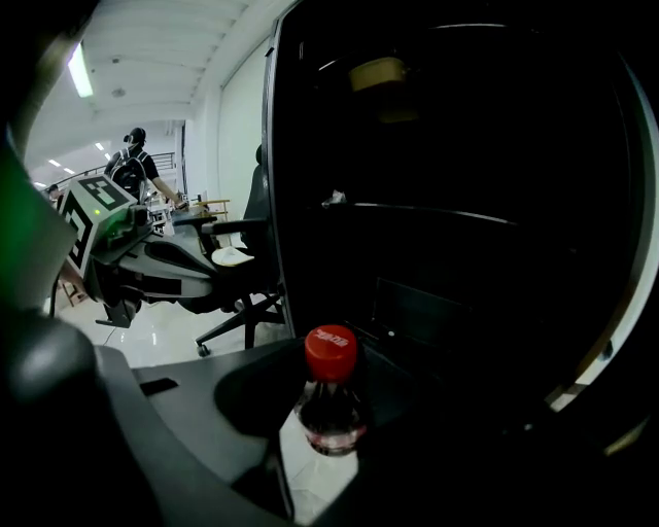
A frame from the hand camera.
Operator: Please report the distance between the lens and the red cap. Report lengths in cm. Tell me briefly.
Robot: Depth: 8.0 centimetres.
